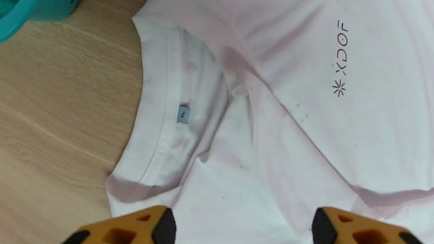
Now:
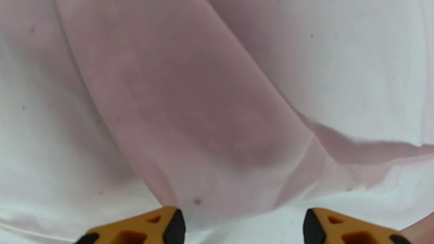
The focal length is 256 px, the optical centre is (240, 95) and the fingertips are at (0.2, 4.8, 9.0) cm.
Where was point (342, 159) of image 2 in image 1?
[372, 205]
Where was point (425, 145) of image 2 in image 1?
out of view
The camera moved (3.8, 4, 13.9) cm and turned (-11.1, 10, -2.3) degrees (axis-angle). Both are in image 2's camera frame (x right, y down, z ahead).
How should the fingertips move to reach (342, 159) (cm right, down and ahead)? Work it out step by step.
In image 1: (372, 205)
Lens distortion: too large to triangulate
Depth ≈ 15.8 cm
Right of the camera ≈ 6.9 cm
Down from the camera ≈ 4.4 cm
From the fingertips = (right, down, depth) − fingertips = (6.9, 4.4, 15.8) − (0.2, 4.8, 9.0) = (6.7, -0.4, 6.8) cm
Between the fingers? no
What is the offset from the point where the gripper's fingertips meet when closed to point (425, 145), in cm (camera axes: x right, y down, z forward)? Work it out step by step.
In image 1: out of view, so can't triangulate
Depth ≈ 22.4 cm
Right of the camera ≈ 21.0 cm
Down from the camera ≈ 5.7 cm
From the fingertips = (right, down, depth) − fingertips = (21.0, 5.7, 22.4) − (0.2, 4.8, 9.0) = (20.8, 0.9, 13.4) cm
Between the fingers? no
